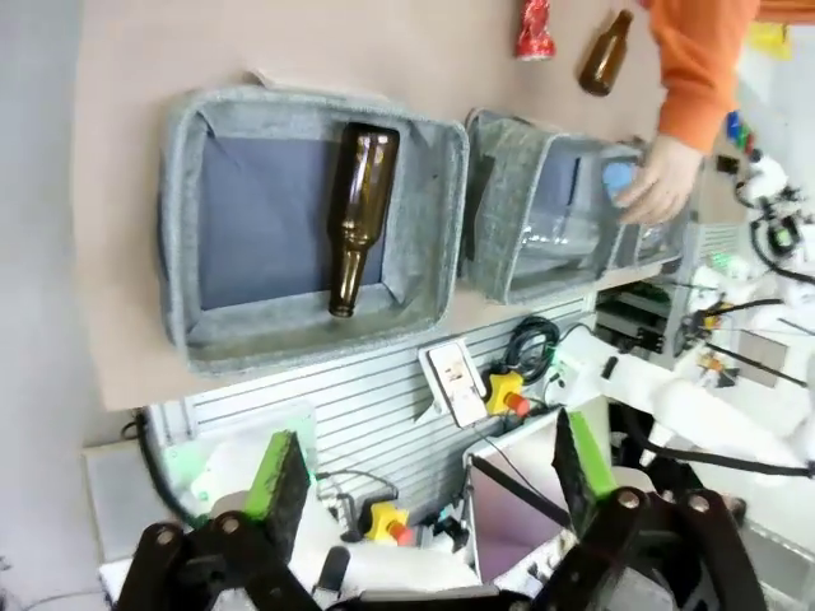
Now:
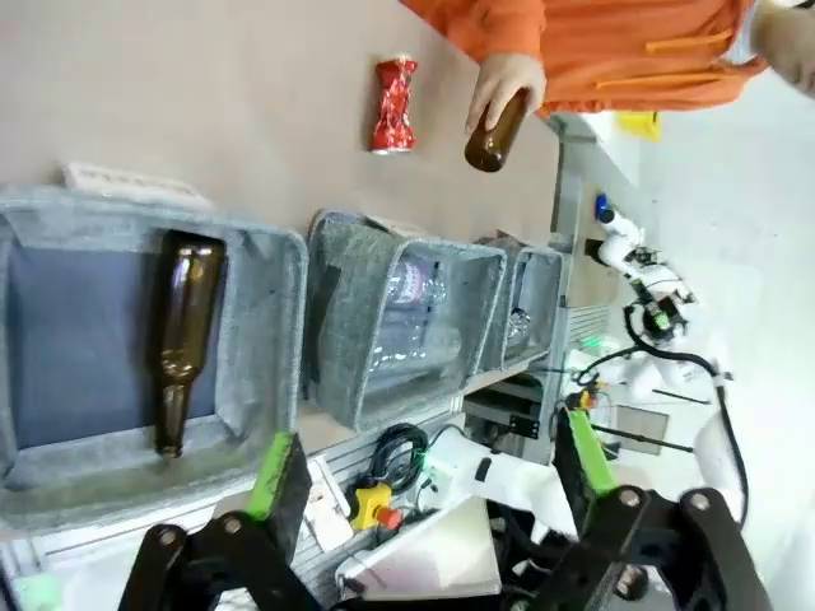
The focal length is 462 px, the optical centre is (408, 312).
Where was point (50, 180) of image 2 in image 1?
[244, 80]
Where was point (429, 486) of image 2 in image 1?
[557, 381]
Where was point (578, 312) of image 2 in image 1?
[709, 228]
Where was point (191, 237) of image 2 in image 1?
[369, 127]
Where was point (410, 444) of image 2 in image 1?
[543, 337]
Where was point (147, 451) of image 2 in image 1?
[320, 312]
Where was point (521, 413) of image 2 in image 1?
[648, 325]
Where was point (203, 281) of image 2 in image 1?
[381, 165]
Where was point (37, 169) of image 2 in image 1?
[226, 73]
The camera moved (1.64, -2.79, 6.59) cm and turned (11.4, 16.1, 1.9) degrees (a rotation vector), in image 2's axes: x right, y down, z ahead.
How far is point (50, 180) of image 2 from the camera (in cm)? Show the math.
In image 1: (244, 80)
Lens distortion: too large to triangulate
Depth by eye ≈ 25.9 cm
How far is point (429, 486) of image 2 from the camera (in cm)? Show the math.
In image 1: (557, 381)
Lens distortion: too large to triangulate
Depth by eye ≈ 104.1 cm
